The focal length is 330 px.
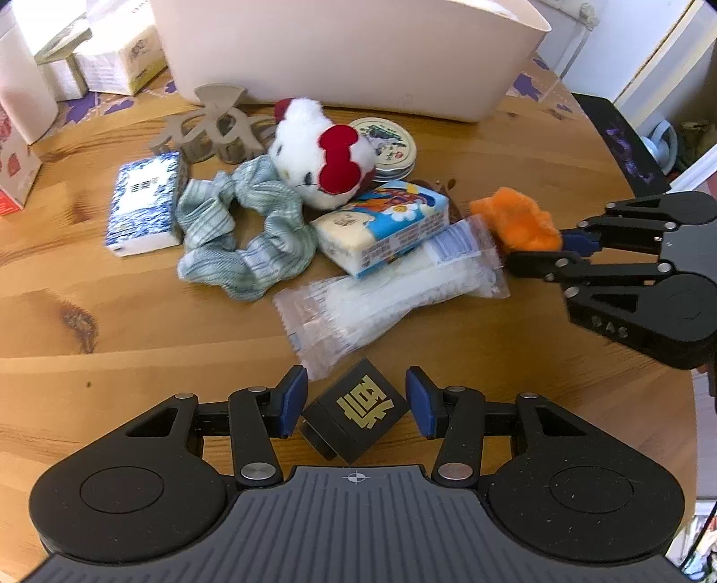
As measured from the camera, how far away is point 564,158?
28.6 cm

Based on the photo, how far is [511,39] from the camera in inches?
6.08

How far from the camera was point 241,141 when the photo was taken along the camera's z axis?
18.5cm

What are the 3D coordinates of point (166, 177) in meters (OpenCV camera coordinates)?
(-0.121, -0.075, 0.170)

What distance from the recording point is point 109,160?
0.184m

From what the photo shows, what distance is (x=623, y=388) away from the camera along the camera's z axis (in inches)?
8.34

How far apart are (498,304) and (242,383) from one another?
0.162 m

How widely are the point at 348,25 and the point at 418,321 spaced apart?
0.188 meters

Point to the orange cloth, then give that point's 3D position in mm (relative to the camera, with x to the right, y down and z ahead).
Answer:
(516, 220), at (90, -46, 178)

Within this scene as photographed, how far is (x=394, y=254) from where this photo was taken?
0.167 metres

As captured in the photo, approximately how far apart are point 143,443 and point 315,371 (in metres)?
0.108

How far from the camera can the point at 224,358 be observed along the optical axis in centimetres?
16.0

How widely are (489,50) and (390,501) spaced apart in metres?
0.250

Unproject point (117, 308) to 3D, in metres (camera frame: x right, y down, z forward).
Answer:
(-0.141, 0.005, 0.154)

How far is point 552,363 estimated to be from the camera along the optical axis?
0.204 m

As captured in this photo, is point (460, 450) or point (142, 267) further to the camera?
point (142, 267)

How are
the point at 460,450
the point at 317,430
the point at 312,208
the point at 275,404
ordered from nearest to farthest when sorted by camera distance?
the point at 460,450 → the point at 275,404 → the point at 317,430 → the point at 312,208

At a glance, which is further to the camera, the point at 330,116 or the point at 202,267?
the point at 330,116
